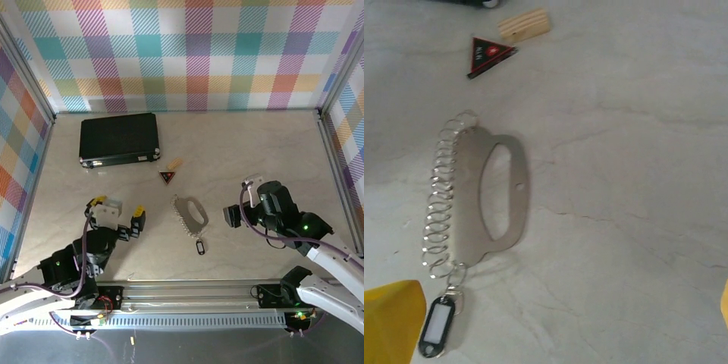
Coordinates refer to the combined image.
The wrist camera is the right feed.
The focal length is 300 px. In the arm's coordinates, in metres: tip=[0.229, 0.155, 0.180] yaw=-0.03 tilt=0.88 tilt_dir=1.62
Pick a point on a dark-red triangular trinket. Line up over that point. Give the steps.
Dark-red triangular trinket: pixel (489, 53)
Going straight down, the gripper lands at: (591, 307)
Offset right in the image ≈ -0.112 m
Offset up in the image ≈ 0.285 m
Image right, in the arm's axes = (cos(yaw), sin(yaw)) = (cos(-0.03), sin(-0.03)) = (1.000, -0.030)
Image up, in the arm's axes = (-sin(yaw), cos(yaw)) = (0.030, 1.000)
Move = offset right * image right + offset up * image up = -0.112 * (1.000, -0.030) + 0.285 * (0.030, 1.000) = (-0.103, 0.288) m
Goal = tip + move = (0.229, 0.155) + (-0.103, 0.288) = (0.126, 0.443) m
Length of the move = sqrt((-0.103)^2 + 0.288^2) = 0.306 m
Lined up to begin with (within 0.02 m)? 0.306 >= 0.02, so no
